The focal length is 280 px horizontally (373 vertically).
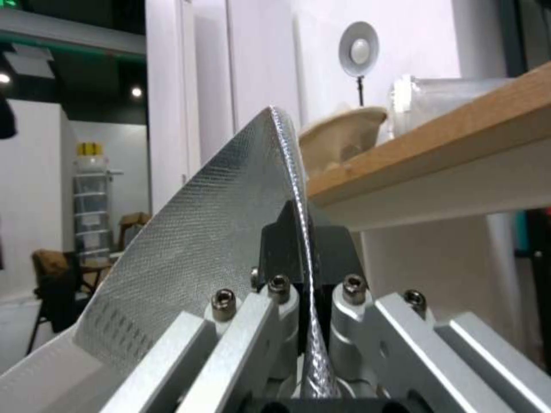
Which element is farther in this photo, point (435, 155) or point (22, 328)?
point (22, 328)

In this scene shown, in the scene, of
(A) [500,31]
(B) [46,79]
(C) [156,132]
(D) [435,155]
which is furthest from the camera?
(B) [46,79]

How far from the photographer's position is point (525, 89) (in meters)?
0.179

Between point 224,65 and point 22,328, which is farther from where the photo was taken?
point 22,328

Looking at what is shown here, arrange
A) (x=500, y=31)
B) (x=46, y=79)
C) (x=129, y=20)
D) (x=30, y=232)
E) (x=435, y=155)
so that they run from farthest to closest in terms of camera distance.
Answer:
(x=46, y=79)
(x=129, y=20)
(x=30, y=232)
(x=500, y=31)
(x=435, y=155)

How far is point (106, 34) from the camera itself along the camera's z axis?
131.57 inches

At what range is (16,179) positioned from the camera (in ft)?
7.922

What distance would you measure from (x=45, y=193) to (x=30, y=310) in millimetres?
865

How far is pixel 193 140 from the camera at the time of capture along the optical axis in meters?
1.187

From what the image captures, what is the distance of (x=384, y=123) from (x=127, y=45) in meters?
3.916

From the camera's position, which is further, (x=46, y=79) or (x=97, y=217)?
(x=46, y=79)

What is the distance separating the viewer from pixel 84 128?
4492mm

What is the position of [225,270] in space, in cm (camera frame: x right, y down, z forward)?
(-3.2, 2.8, 17.0)

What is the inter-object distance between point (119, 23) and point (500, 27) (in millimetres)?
3947

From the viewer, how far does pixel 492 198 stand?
0.286 m

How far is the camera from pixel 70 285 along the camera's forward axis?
2.048 metres

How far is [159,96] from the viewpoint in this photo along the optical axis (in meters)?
1.334

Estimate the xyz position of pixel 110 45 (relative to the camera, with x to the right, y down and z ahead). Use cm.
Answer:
(-203.5, -149.9, 335.9)

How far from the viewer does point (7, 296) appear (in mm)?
2330

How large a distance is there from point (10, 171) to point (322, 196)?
10.214 feet

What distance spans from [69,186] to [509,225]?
3485 mm

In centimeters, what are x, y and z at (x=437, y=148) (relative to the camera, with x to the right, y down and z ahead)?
(13.9, -3.9, 24.1)

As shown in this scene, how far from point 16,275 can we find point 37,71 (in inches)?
110.14
